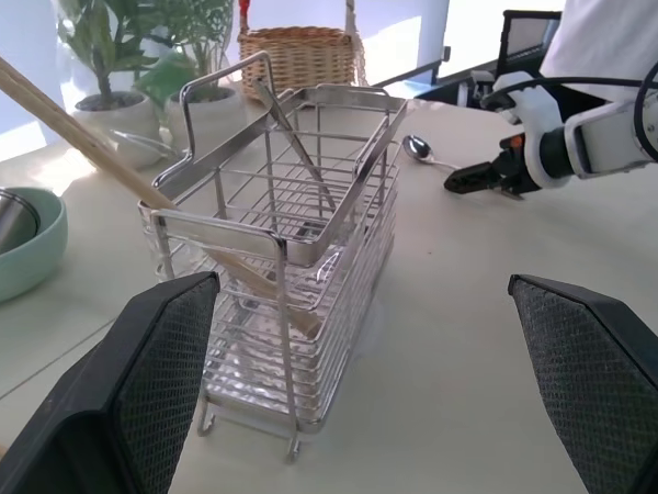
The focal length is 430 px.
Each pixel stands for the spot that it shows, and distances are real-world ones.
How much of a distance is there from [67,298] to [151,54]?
324 millimetres

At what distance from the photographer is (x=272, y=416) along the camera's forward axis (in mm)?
236

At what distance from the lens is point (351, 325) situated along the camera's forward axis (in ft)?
0.893

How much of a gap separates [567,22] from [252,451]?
103.1 cm

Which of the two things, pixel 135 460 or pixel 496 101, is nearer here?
pixel 135 460

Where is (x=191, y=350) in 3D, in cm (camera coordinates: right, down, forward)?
(-2.6, 2.0, 8.3)

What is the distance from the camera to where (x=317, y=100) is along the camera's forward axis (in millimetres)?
324

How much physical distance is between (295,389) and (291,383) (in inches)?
0.86

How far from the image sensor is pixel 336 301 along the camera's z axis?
0.711 ft

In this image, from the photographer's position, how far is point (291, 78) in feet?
2.297

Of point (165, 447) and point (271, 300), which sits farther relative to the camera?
point (271, 300)

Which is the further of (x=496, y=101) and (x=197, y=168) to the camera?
(x=496, y=101)

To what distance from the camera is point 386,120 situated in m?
0.300

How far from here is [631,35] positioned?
2.721ft

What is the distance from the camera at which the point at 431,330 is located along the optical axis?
313 mm

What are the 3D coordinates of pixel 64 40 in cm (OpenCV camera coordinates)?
(-31.0, -24.2, 50.4)

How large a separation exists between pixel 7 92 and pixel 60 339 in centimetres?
22.0

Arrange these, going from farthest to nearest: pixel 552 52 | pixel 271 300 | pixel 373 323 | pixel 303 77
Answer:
1. pixel 552 52
2. pixel 303 77
3. pixel 373 323
4. pixel 271 300

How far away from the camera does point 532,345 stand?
0.310 ft

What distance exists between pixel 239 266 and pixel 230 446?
0.113 metres

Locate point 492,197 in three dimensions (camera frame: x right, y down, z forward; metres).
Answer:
(0.182, -0.056, 0.486)

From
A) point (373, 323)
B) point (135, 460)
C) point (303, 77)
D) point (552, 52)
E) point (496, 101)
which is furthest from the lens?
point (552, 52)

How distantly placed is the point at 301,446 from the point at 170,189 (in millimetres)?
155
